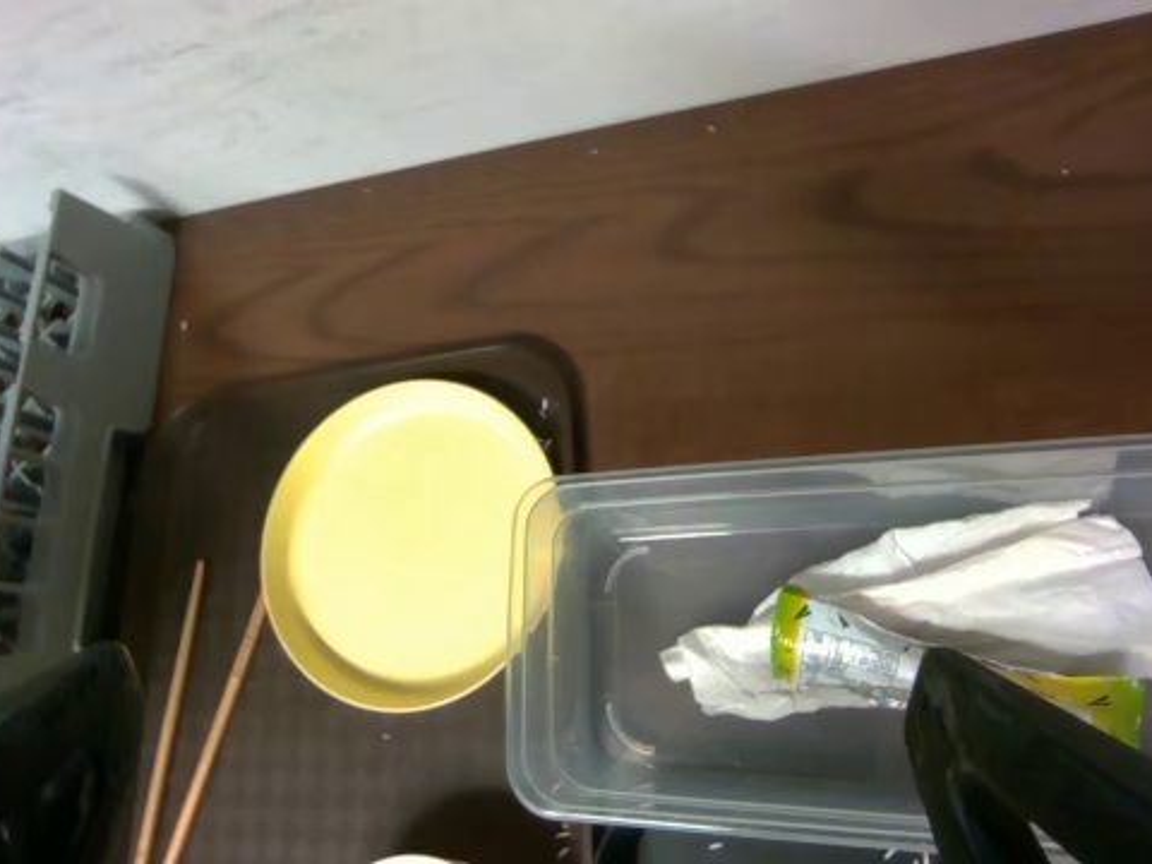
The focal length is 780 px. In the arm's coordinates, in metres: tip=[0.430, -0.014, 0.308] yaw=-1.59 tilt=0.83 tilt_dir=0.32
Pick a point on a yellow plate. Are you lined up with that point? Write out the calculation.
Yellow plate: at (411, 476)
Going straight down, the gripper lands at: (739, 708)
Offset right in the picture: about -0.178 m
Offset up in the picture: about 0.129 m
Picture right, in the arm's axes = (cos(yaw), sin(yaw)) = (cos(-1.59), sin(-1.59)) = (-0.019, -1.000)
Picture up, in the arm's axes = (-sin(yaw), cos(yaw)) = (1.000, -0.019)
Move = offset right * picture right + offset up * picture up = -0.178 * (-0.019, -1.000) + 0.129 * (1.000, -0.019) = (0.132, 0.176) m
Goal = tip + move = (0.430, -0.014) + (0.132, 0.176) = (0.562, 0.162) m
Distance to move = sqrt(0.132^2 + 0.176^2) = 0.220 m
Lined up (within 0.02 m)? 0.220 >= 0.02, so no
